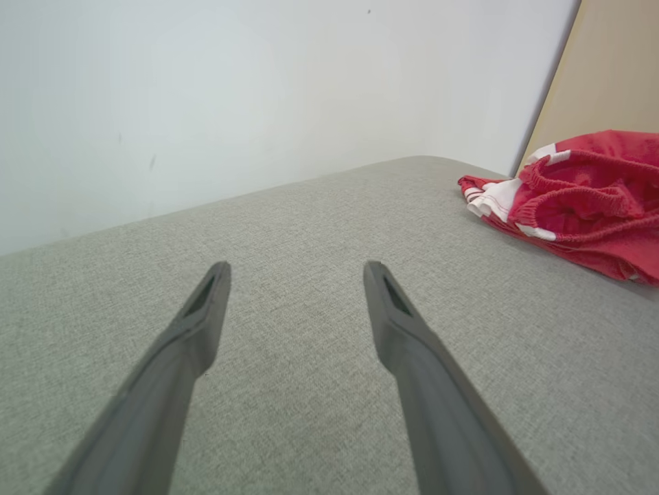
| closest between the white wall at x=129, y=104 and the garment at x=601, y=199 | The garment |
| farthest of the point at x=490, y=208 and the point at x=210, y=404 | The point at x=490, y=208 |
| the point at x=461, y=263 distance from lens | 24.9 centimeters |
| measured distance the garment at x=601, y=199 to the white wall at x=129, y=104 | 44.5 centimeters |
| the point at x=258, y=234/the point at x=314, y=20 closer to camera | The point at x=258, y=234 |
| the point at x=622, y=186 distance from viewpoint | 26.4 centimeters |
| the point at x=255, y=67 depth from viewpoint | 42.9 centimeters |
| true distance the point at x=258, y=234 to the point at x=622, y=186 | 27.5 centimeters |
